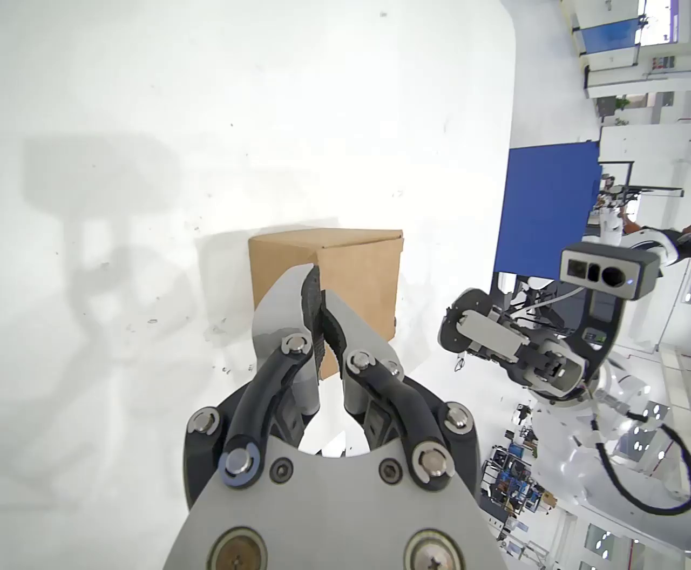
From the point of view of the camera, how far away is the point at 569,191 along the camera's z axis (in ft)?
3.56

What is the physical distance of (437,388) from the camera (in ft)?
8.04

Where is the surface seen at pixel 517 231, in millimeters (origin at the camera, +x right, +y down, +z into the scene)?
(915, -303, 1273)

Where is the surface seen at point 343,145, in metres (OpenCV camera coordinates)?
(0.007, -0.134, 0.234)

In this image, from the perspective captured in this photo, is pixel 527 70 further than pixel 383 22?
Yes

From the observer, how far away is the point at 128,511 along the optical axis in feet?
0.52

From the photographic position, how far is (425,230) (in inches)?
14.42

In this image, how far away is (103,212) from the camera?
130mm

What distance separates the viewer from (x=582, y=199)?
1.06 m

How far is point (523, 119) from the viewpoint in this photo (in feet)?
8.45

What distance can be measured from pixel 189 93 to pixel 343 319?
0.16 m

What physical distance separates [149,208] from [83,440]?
0.460ft

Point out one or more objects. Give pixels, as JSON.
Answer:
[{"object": "carton", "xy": [359, 280]}]

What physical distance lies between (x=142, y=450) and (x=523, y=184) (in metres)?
1.60

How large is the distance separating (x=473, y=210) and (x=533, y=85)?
138.72 inches

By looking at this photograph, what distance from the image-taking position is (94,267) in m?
0.13

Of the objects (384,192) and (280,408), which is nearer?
(280,408)

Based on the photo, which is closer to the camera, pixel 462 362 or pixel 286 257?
pixel 286 257
